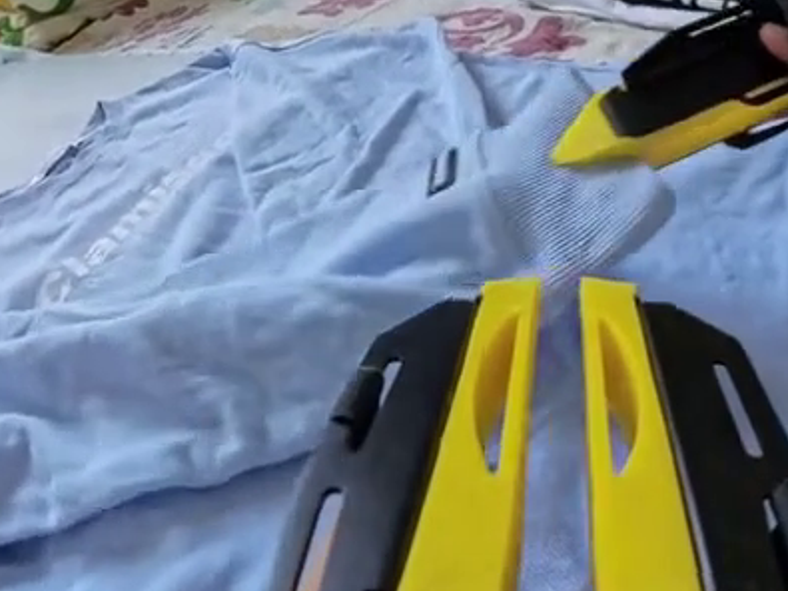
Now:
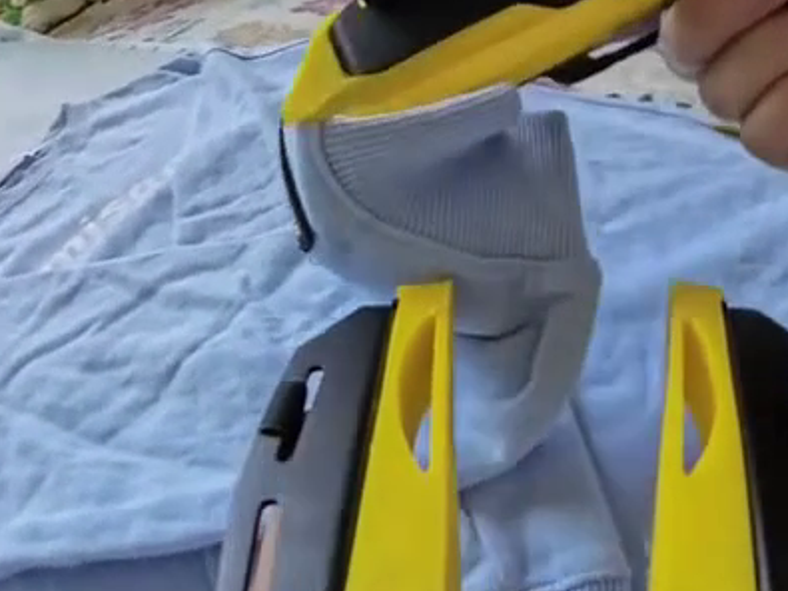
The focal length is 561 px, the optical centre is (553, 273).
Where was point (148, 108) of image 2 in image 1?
[184, 99]
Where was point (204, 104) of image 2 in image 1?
[241, 91]
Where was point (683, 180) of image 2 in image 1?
hidden
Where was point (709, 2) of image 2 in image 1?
moved
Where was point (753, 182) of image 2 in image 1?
hidden
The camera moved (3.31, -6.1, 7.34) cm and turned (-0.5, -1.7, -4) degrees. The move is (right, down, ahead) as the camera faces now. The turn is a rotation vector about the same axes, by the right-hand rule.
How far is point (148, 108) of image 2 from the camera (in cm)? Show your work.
Same point in image 1: (184, 99)
Lens distortion: too large to triangulate
Depth by eye ≈ 48.3 cm
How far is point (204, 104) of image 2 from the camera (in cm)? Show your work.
Same point in image 1: (241, 91)
Lens distortion: too large to triangulate
Depth by eye ≈ 46.7 cm
